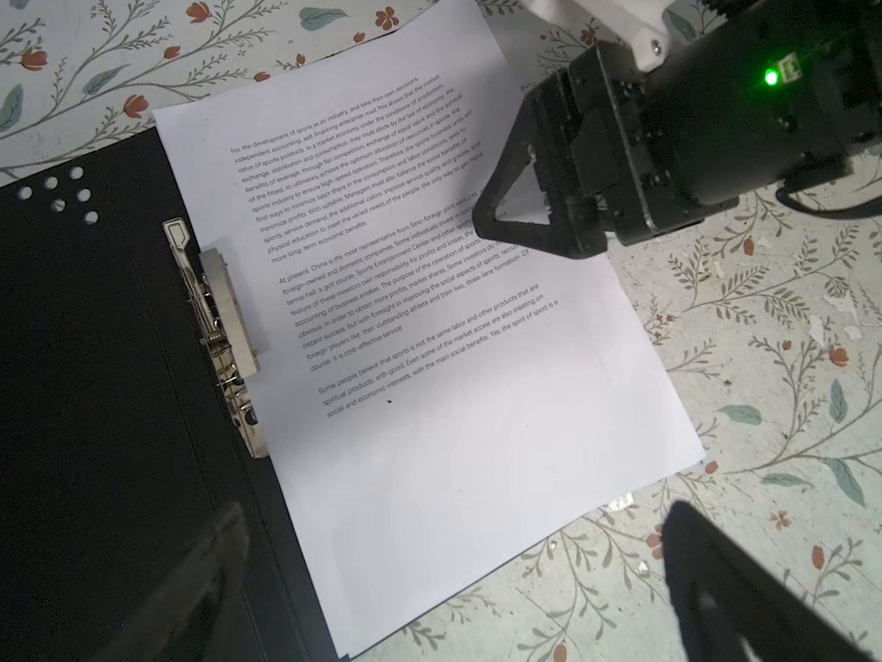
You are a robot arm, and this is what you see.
Could you work out how far sideways the hand must move to line up with the matt black folder?
About 0.213 m left.
What is the forward (approach-axis) distance from the jaw tips to the matt black folder?
Looks like 0.105 m.
